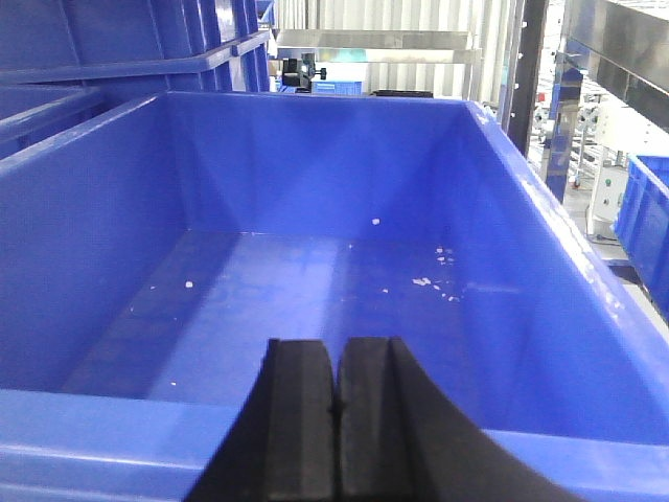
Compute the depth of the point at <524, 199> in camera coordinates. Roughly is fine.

Maybe 31 centimeters.

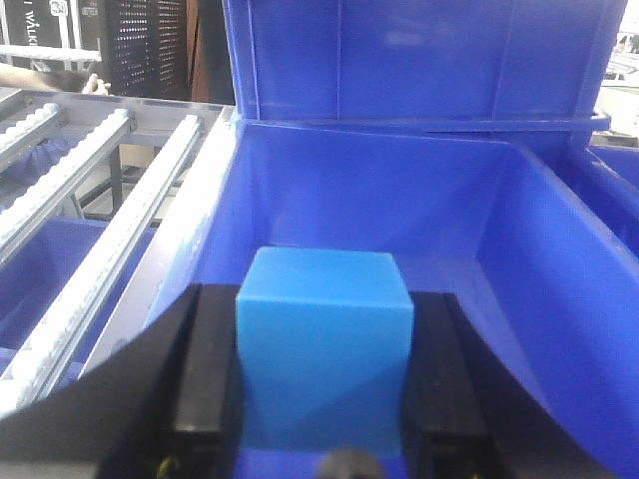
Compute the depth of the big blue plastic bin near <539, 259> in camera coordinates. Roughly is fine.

Maybe 51 centimeters.

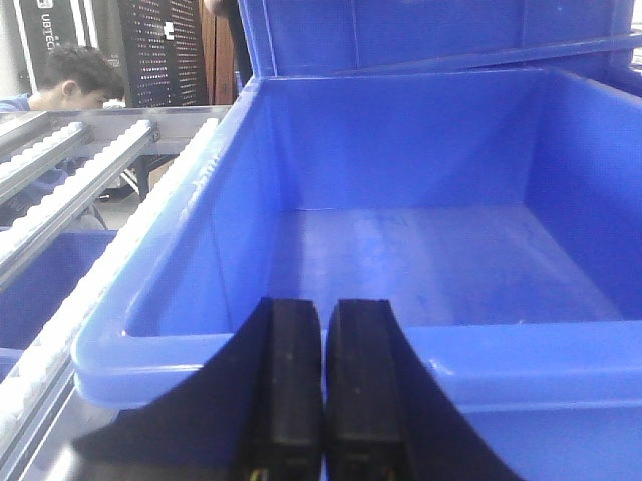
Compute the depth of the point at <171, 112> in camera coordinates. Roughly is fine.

Maybe 109 centimeters.

